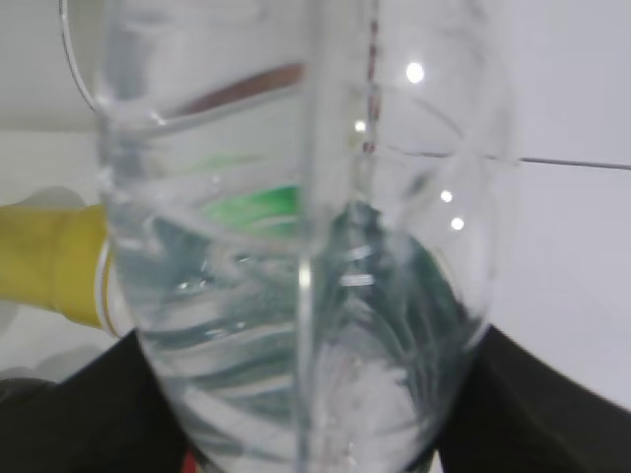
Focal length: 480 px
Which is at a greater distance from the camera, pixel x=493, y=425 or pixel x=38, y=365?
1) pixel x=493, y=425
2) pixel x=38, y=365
2) pixel x=38, y=365
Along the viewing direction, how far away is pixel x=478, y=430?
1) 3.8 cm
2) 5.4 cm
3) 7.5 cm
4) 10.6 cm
3) 7.5 cm
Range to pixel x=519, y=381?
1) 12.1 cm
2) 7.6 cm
2) 7.6 cm
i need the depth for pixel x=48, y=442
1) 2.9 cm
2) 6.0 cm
2) 6.0 cm
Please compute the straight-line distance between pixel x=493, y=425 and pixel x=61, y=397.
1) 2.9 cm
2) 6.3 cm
2) 6.3 cm
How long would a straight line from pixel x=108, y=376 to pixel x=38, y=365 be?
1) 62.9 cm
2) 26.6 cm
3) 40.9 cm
2) 26.6 cm
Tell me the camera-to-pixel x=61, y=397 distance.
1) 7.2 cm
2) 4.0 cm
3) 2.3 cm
1) 7.2 cm
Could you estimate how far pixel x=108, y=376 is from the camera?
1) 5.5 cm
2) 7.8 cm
2) 7.8 cm
